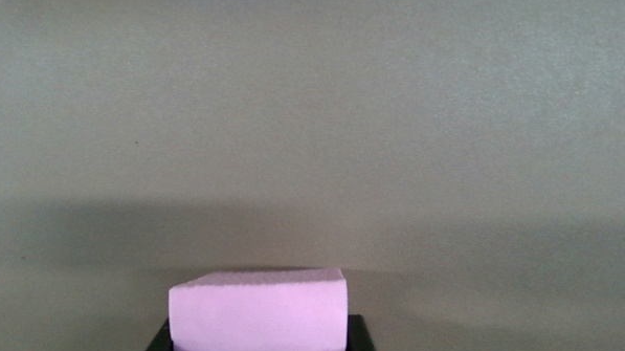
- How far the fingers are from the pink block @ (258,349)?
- 4.1 cm.
